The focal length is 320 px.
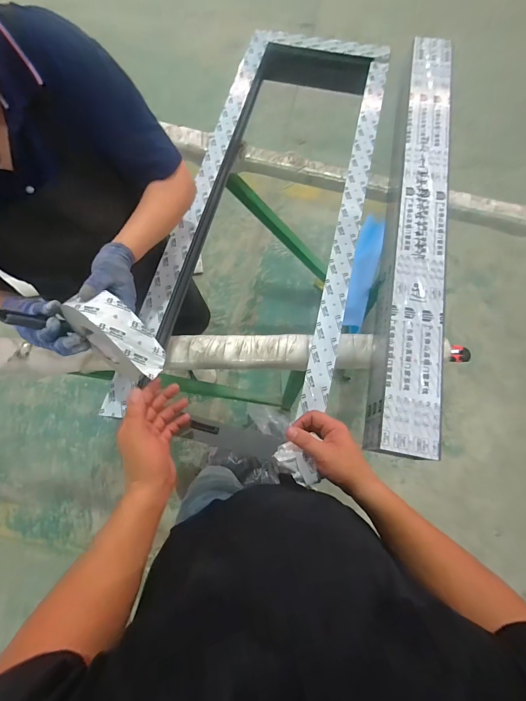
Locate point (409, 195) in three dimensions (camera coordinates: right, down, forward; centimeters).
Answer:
(33.3, -35.3, 74.1)

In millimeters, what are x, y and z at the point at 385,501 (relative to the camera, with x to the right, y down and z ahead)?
(169, 210, 450)

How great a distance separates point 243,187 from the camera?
106.1cm

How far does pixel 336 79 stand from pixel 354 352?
75.3cm

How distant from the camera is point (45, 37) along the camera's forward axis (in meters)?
0.434

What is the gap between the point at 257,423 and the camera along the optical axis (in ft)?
4.247

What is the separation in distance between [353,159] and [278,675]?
0.910 meters

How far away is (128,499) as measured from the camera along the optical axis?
1.355 ft

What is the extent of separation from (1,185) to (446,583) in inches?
32.33

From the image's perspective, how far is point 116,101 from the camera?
1.617 ft

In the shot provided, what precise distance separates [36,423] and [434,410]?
1613mm

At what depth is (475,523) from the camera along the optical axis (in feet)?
4.351

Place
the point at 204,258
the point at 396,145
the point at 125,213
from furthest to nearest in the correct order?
the point at 204,258, the point at 396,145, the point at 125,213

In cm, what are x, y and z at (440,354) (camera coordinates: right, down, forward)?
(33.9, 0.7, 62.2)

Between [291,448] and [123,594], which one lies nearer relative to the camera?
[123,594]

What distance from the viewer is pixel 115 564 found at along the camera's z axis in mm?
383

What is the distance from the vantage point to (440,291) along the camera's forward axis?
2.174 feet

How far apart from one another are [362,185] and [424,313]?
0.337m

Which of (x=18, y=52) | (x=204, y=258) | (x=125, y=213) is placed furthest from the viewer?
(x=204, y=258)

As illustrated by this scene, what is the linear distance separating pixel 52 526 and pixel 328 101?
2668 mm

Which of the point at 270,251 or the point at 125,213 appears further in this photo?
the point at 270,251

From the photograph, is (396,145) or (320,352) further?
(396,145)

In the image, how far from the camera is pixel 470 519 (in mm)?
1330
